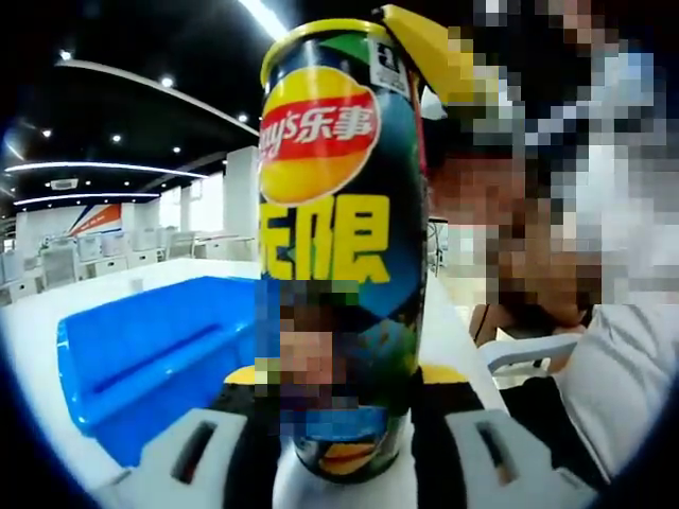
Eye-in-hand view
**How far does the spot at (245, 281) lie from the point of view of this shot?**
9.4 inches

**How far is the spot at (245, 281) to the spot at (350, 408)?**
8.4 inches

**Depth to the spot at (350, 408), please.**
2.5 inches

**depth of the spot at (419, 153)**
2.3 inches

